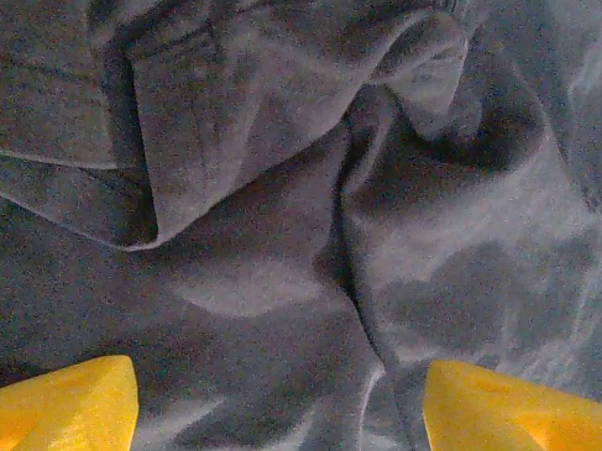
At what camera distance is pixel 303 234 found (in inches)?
6.93

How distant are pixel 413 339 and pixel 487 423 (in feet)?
0.410

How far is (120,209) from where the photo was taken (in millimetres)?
147

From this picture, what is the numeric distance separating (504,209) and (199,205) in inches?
4.86

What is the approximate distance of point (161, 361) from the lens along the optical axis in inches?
6.52

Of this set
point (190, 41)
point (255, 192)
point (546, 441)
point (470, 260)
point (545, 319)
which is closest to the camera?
point (546, 441)

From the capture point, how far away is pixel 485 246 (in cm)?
21.0

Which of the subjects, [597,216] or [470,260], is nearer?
[470,260]

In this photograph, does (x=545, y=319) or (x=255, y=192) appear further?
(x=545, y=319)

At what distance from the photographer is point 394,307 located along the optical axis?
194 millimetres

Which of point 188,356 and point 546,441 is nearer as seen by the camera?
point 546,441

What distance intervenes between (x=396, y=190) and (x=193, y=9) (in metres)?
0.093

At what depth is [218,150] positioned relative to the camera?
14.6 centimetres

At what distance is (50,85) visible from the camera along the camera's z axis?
123 millimetres

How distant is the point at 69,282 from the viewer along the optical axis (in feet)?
0.496

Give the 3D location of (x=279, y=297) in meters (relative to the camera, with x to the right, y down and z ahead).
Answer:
(-0.008, 0.025, 0.174)

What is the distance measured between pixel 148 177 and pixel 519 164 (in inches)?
5.08

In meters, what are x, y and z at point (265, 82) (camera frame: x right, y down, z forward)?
(-0.011, -0.045, 0.150)

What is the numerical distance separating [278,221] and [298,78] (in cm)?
4.9

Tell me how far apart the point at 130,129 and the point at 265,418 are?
0.378 feet

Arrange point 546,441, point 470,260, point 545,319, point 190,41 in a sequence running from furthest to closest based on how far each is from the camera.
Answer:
1. point 545,319
2. point 470,260
3. point 190,41
4. point 546,441

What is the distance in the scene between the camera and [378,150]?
183 mm

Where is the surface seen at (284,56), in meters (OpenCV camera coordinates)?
(-0.005, -0.052, 0.146)
